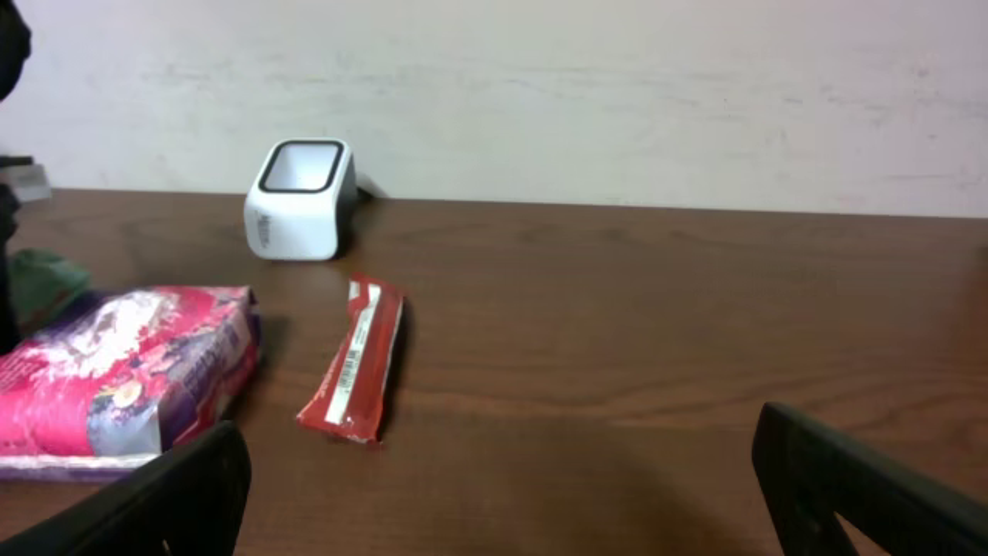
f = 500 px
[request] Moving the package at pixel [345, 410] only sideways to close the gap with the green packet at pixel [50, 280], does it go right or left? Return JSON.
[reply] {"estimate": "left"}
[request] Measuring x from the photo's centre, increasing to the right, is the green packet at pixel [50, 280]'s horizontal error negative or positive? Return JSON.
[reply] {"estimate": "negative"}
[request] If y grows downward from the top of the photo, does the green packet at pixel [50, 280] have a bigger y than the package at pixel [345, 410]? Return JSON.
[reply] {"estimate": "no"}
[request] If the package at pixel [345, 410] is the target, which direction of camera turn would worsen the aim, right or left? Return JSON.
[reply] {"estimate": "right"}
